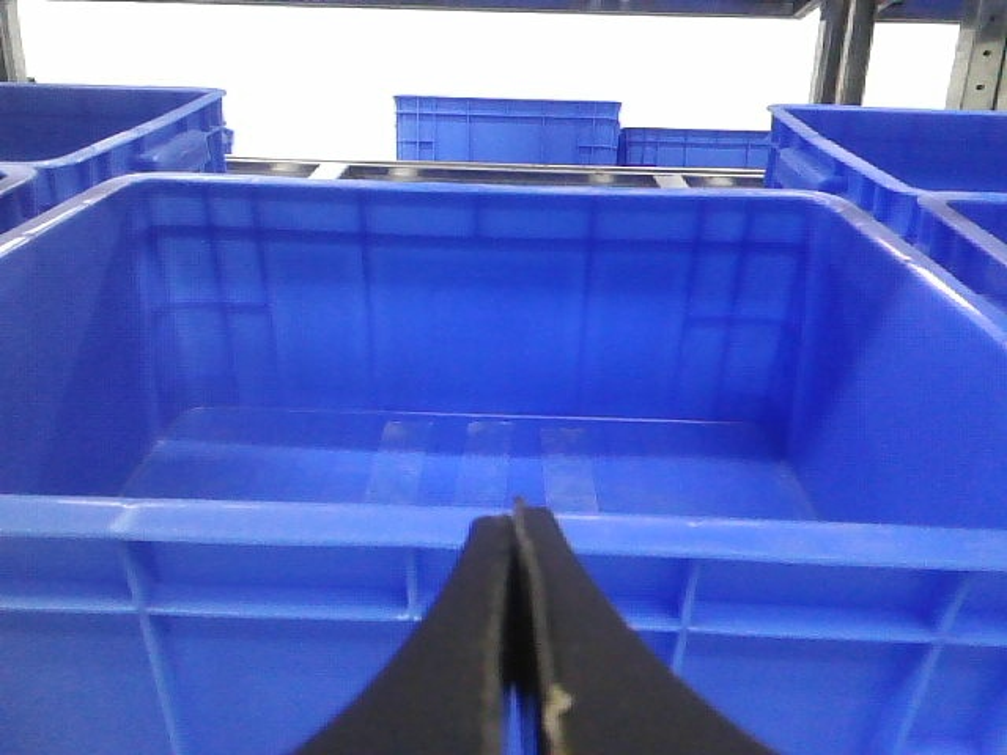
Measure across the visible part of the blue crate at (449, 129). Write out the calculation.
Actual size ≈ 38.0 cm
Opposite edges: (398, 128), (618, 134)
Size in pixels = √((618 − 398)² + (134 − 128)²) = 220 px
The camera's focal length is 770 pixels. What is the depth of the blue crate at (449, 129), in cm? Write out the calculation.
Depth = focal length × actual size ÷ size in pixels = 770 × 38.0 ÷ 220 = 133.0 cm
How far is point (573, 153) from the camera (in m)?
1.303
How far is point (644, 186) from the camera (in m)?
1.106
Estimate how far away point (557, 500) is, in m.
0.455
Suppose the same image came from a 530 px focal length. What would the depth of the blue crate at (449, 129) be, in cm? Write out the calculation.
Depth = focal length × actual size ÷ size in pixels = 530 × 38.0 ÷ 220 = 91.5 cm
